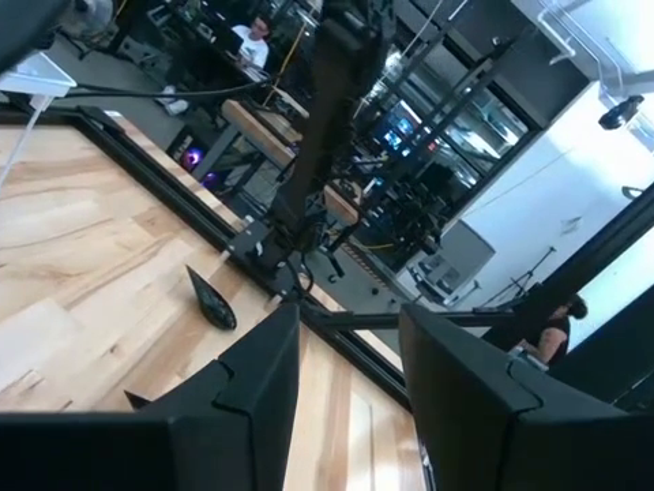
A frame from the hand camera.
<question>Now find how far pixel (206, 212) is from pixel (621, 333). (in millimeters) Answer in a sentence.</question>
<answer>The direct distance between pixel (621, 333) and pixel (206, 212) works out to 2483 millimeters.</answer>
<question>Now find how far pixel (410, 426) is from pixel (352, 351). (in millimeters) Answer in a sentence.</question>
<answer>The direct distance between pixel (352, 351) and pixel (410, 426) works out to 151 millimeters.</answer>
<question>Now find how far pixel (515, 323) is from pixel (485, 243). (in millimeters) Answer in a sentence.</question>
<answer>The direct distance between pixel (485, 243) and pixel (515, 323) works out to 3025 millimeters.</answer>
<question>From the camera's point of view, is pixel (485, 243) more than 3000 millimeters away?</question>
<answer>Yes.</answer>
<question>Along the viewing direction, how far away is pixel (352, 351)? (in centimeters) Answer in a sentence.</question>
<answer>In this image, the depth of pixel (352, 351) is roughly 73.0 centimeters.</answer>
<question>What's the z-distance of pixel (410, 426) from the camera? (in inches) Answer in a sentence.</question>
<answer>Looking through the camera, pixel (410, 426) is about 28.0 inches away.</answer>
